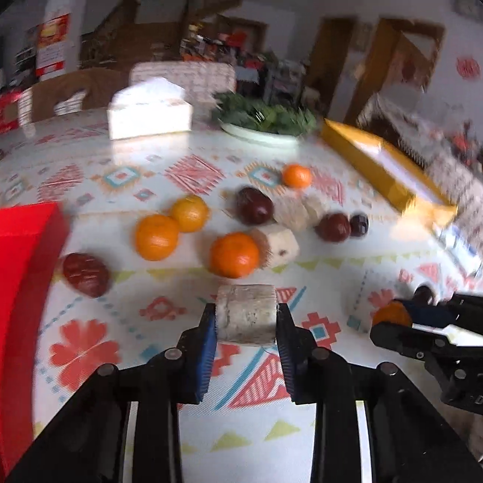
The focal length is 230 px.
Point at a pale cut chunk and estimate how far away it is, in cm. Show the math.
Pixel: (246, 310)
Edge pixels: (215, 314), (276, 315)
Size in the image = sqrt((276 - 215)^2 + (315 - 314)^2) = 61 px
Real size ≈ 3.1 cm
Depth = focal length * real size / size in the image = 230 * 3.1 / 61 = 11.7 cm
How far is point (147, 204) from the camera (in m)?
0.210
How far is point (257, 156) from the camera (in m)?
0.330
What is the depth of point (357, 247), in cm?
22.9
